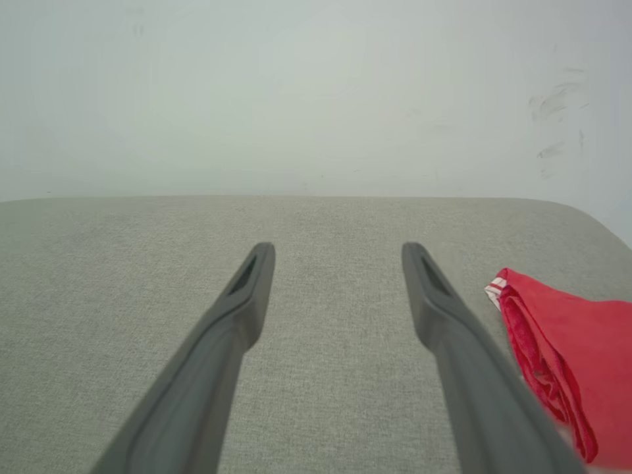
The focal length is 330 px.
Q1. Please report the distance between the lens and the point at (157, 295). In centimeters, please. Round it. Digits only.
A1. 33

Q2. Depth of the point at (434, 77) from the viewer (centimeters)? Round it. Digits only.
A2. 54

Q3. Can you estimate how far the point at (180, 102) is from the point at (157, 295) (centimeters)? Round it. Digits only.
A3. 45

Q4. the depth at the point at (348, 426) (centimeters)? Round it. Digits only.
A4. 22

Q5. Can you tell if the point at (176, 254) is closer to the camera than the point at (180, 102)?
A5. Yes

